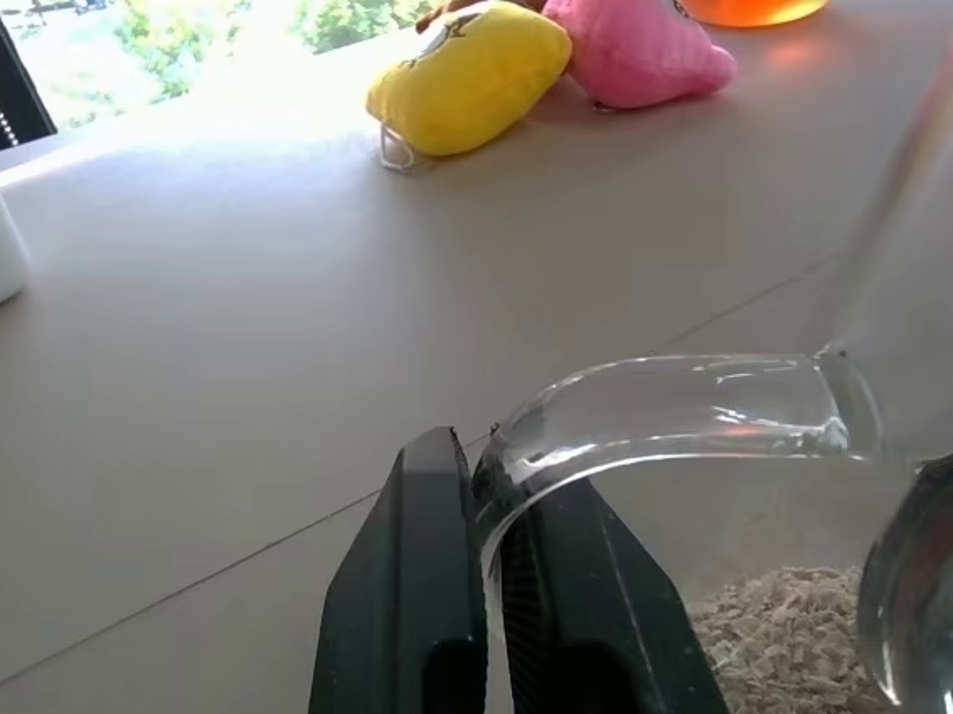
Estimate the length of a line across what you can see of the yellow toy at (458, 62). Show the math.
True span: about 6.2 cm
Endpoints: (427, 30), (516, 122)
Span in pixels = sqrt((516 - 427)^2 + (122 - 30)^2) = 128 px
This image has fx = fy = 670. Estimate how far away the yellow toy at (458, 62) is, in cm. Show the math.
Depth = focal length * true span / span in pixels = 670 * 6.2 / 128 = 32.5 cm
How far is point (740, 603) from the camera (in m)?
0.140
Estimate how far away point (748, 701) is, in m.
0.123
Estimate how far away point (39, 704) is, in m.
0.143
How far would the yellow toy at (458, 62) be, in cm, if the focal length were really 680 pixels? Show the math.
Depth = focal length * true span / span in pixels = 680 * 6.2 / 128 = 32.9 cm
